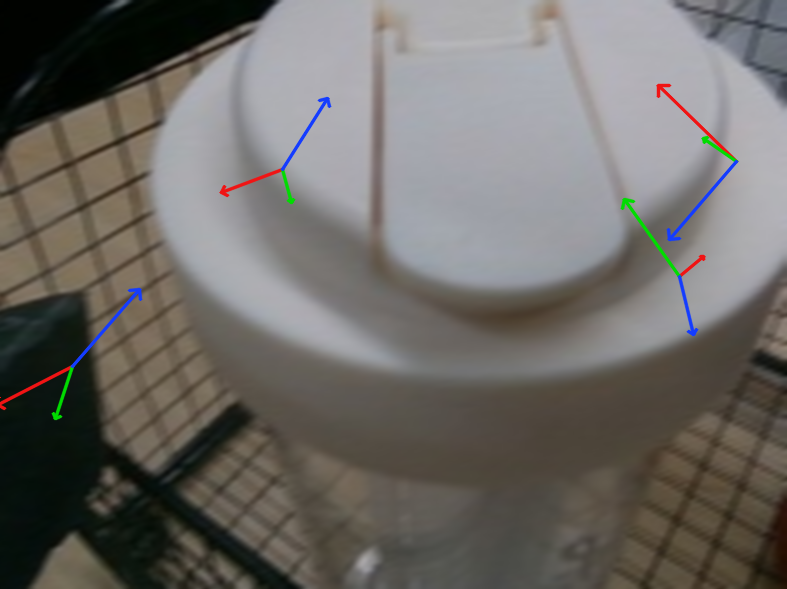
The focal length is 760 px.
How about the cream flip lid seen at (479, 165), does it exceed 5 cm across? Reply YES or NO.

YES

